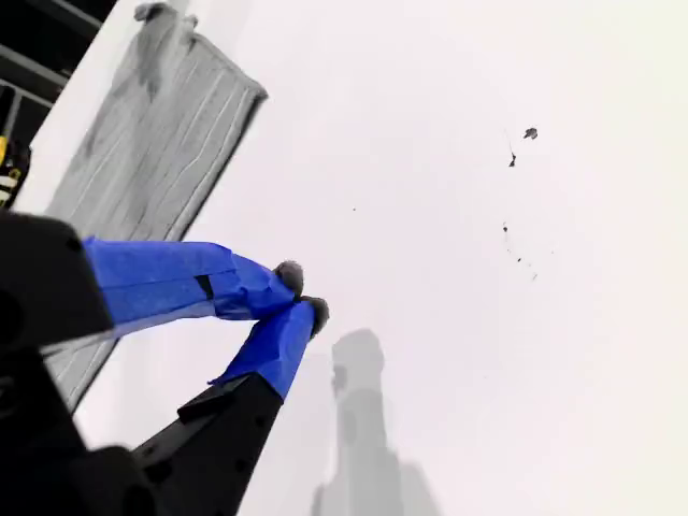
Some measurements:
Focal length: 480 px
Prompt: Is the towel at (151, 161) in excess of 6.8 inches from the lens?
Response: yes

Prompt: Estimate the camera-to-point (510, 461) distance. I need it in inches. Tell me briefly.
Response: In camera coordinates, point (510, 461) has a depth of 4.6 inches.

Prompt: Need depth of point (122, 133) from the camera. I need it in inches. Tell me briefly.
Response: From where the picture was taken, point (122, 133) is about 15.5 inches away.

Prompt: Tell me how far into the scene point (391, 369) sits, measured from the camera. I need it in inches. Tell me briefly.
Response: The depth of point (391, 369) is 5.8 inches.

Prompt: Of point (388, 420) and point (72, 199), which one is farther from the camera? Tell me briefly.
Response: Comparing point (388, 420) and point (72, 199), the more distant object is point (72, 199).

